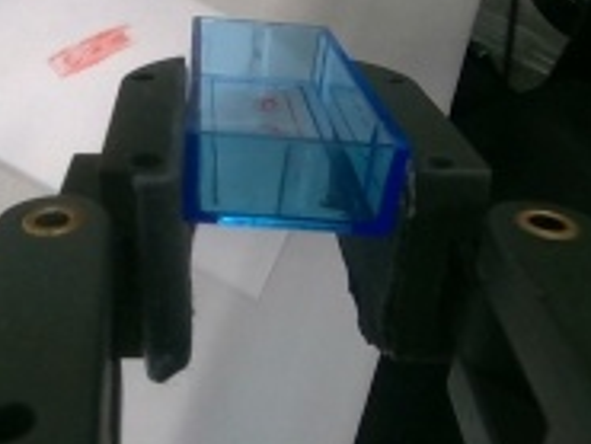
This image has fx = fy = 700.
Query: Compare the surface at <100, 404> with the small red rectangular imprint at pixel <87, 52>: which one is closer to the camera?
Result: The surface at <100, 404> is closest.
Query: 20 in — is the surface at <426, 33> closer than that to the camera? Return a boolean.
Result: true
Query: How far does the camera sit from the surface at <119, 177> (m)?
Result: It's 0.083 m away.
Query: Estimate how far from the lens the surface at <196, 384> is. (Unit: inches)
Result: It's about 7.8 in away.
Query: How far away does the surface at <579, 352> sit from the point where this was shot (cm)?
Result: Around 6.4 cm.
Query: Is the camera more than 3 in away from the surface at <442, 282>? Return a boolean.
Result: true
